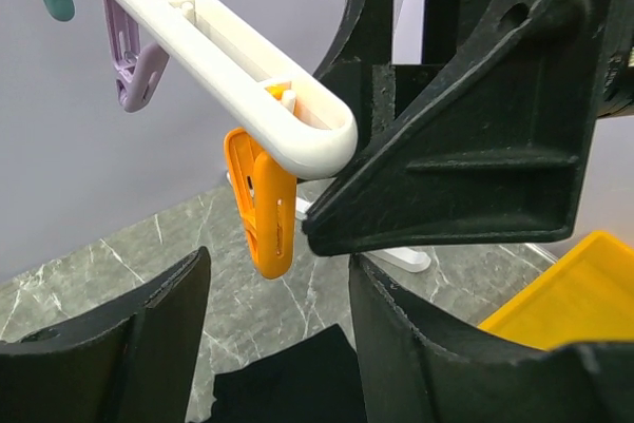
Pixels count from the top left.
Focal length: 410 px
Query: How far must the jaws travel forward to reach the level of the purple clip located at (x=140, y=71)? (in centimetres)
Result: 8.4 centimetres.
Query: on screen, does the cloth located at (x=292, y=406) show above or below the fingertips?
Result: Below.
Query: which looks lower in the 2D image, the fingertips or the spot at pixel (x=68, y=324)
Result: The spot at pixel (x=68, y=324).
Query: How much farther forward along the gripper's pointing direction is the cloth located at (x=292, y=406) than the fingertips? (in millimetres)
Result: 51 millimetres.
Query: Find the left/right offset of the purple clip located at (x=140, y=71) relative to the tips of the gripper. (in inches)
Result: Left by 2.5 inches.
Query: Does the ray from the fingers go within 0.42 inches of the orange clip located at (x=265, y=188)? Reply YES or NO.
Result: NO.
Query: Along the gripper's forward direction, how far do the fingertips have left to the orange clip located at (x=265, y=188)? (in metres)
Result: 0.013 metres.
